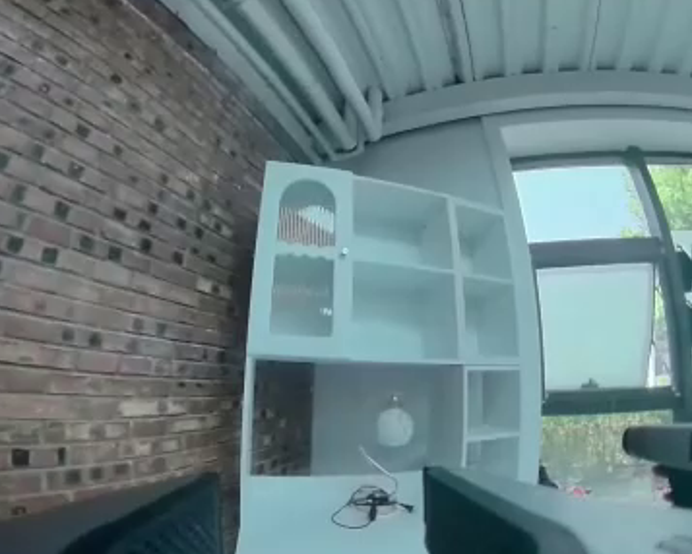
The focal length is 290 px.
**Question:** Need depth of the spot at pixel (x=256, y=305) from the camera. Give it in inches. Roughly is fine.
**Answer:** 31

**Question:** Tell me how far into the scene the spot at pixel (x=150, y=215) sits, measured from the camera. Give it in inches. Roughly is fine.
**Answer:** 30

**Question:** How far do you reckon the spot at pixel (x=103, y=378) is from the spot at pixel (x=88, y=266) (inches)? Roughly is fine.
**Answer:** 11

